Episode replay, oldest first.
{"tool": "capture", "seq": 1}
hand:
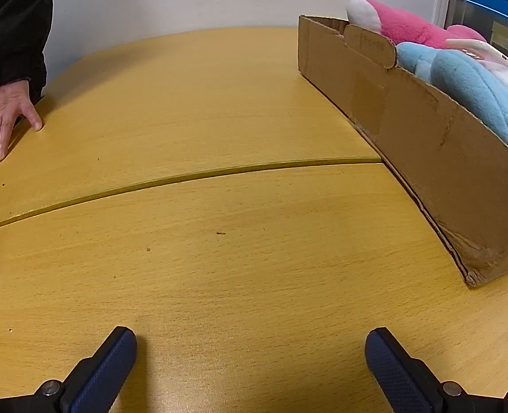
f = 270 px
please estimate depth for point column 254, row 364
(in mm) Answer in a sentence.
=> In this image, the depth of point column 254, row 364 is roughly 101mm.
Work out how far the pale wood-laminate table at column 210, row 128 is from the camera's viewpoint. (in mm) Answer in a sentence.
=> The pale wood-laminate table at column 210, row 128 has a depth from the camera of 233mm.
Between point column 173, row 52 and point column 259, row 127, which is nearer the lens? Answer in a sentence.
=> Between point column 173, row 52 and point column 259, row 127, the nearer to the camera turns out to be point column 259, row 127.
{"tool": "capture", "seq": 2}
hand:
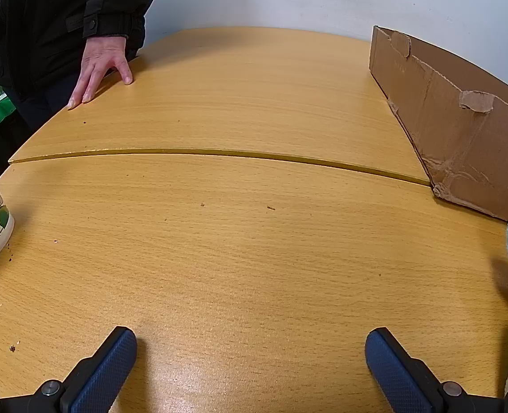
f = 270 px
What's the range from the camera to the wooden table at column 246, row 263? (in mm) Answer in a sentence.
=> The range from the camera to the wooden table at column 246, row 263 is 137mm.
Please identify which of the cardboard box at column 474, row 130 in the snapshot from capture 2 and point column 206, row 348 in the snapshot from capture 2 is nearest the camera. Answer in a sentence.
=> When the cardboard box at column 474, row 130 in the snapshot from capture 2 and point column 206, row 348 in the snapshot from capture 2 are compared by distance to the camera, the closer is point column 206, row 348 in the snapshot from capture 2.
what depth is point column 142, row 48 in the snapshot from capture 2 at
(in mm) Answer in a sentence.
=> Judging by eye, point column 142, row 48 in the snapshot from capture 2 is 543mm from the camera.
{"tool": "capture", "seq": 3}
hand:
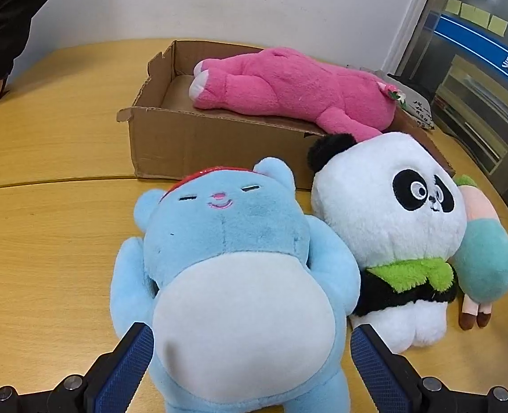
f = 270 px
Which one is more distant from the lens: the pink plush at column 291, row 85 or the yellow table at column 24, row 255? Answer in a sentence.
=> Of the pair the pink plush at column 291, row 85 and the yellow table at column 24, row 255, the one farther out is the pink plush.
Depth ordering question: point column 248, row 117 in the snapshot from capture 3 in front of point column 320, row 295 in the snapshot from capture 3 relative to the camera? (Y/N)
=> N
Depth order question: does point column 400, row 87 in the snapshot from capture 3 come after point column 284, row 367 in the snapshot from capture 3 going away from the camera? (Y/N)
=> Y
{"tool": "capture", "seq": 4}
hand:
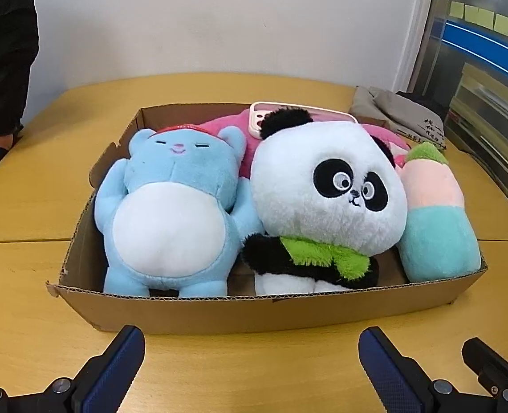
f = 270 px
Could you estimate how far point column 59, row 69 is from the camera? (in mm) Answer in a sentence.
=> In this image, the depth of point column 59, row 69 is roughly 733mm.
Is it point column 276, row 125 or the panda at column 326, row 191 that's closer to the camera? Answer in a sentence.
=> Checking point column 276, row 125 against the panda at column 326, row 191, the one with less depth is the panda at column 326, row 191.
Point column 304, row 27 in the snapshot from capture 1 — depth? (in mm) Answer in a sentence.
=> Point column 304, row 27 in the snapshot from capture 1 lies at roughly 265mm from the camera.
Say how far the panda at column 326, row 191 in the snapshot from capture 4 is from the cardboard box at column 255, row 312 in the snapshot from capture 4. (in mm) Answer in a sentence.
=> The direct distance between the panda at column 326, row 191 in the snapshot from capture 4 and the cardboard box at column 255, row 312 in the snapshot from capture 4 works out to 112mm.
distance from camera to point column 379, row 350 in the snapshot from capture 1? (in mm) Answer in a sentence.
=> The scene depth at point column 379, row 350 in the snapshot from capture 1 is 88mm.
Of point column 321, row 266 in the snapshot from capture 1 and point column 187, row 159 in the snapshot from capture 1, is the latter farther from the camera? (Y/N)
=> Y
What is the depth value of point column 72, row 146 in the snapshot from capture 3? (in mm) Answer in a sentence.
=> From where the picture was taken, point column 72, row 146 in the snapshot from capture 3 is about 313mm away.
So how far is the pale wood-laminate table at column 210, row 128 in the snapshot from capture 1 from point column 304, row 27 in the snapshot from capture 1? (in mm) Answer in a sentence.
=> The straight-line distance between the pale wood-laminate table at column 210, row 128 in the snapshot from capture 1 and point column 304, row 27 in the snapshot from capture 1 is 170mm.
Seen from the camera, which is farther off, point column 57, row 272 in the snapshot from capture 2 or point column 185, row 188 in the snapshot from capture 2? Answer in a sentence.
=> Of point column 57, row 272 in the snapshot from capture 2 and point column 185, row 188 in the snapshot from capture 2, the one farther from the camera is point column 185, row 188 in the snapshot from capture 2.
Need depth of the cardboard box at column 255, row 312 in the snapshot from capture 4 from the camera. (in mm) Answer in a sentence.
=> The cardboard box at column 255, row 312 in the snapshot from capture 4 is at a depth of 204mm.
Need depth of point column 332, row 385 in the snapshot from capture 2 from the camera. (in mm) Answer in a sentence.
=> The depth of point column 332, row 385 in the snapshot from capture 2 is 93mm.
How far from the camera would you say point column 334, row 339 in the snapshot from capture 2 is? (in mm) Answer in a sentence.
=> The picture puts point column 334, row 339 in the snapshot from capture 2 at a depth of 108mm.
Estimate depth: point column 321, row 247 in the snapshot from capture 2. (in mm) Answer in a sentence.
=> Point column 321, row 247 in the snapshot from capture 2 appears at a camera distance of 145mm.
